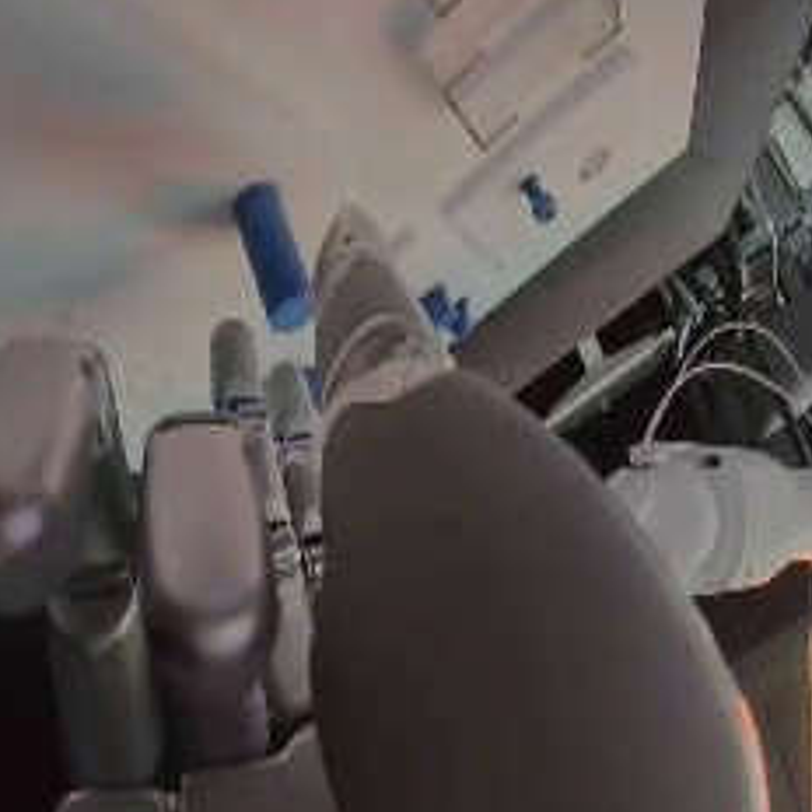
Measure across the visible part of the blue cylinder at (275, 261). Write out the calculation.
Real size ≈ 4.3 cm
Endpoints: (250, 185), (298, 328)
Size in pixels = √((298 − 250)² + (328 − 185)²) = 151 px
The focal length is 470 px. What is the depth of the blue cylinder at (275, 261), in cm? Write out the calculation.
Depth = focal length × real size / size in pixels = 470 × 4.3 / 151 = 13.4 cm
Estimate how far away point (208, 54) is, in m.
0.099
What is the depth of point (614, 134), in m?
0.229
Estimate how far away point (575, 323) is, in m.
0.578
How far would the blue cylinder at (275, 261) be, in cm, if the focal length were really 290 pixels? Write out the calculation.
Depth = focal length × real size / size in pixels = 290 × 4.3 / 151 = 8.3 cm
